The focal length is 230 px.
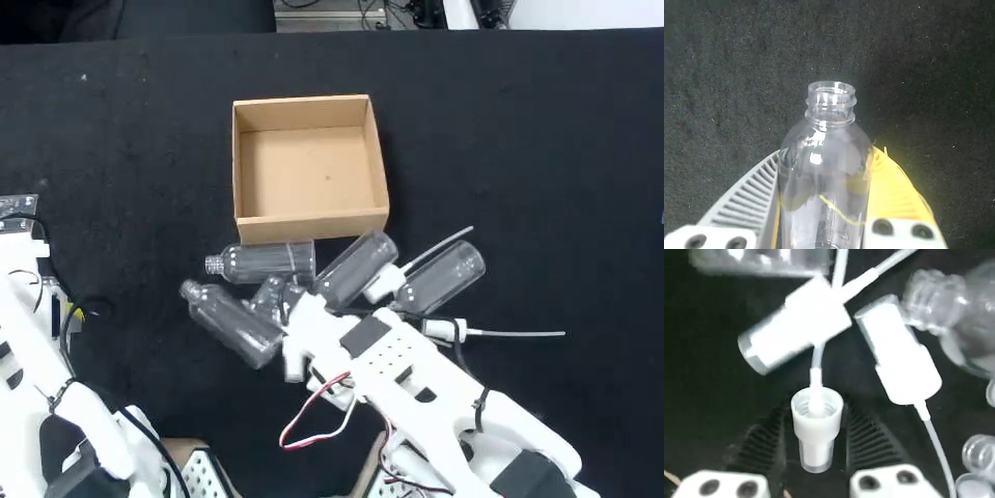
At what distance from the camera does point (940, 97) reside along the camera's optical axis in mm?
159

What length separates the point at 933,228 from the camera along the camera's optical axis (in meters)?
0.077

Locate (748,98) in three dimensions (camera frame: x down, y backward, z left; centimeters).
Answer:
(-1.7, -17.5, 5.6)

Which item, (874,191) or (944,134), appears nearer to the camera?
(874,191)

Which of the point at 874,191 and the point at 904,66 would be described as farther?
the point at 904,66

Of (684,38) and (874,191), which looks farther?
(684,38)

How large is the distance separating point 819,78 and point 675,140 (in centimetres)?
12.9

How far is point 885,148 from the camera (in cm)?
17.1

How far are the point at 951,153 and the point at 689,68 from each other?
19.9 cm

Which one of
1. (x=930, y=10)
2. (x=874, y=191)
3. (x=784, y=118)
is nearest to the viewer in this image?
(x=874, y=191)

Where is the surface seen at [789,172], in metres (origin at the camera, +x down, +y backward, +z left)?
(0.022, -0.102, 0.015)

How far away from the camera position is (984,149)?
0.163 m

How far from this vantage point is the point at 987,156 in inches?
6.46

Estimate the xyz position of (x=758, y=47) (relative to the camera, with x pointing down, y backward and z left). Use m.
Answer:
(-0.051, -0.165, 0.045)

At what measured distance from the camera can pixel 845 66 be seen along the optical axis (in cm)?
16.1

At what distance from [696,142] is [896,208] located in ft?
0.540

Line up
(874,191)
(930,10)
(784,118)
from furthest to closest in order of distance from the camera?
1. (784,118)
2. (930,10)
3. (874,191)

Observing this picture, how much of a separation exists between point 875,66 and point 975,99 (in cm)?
6.9

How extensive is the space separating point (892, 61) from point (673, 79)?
161mm

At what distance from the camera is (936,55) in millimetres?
153

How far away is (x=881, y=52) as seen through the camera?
15.6cm

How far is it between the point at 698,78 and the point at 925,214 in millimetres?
171

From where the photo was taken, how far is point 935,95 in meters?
0.159
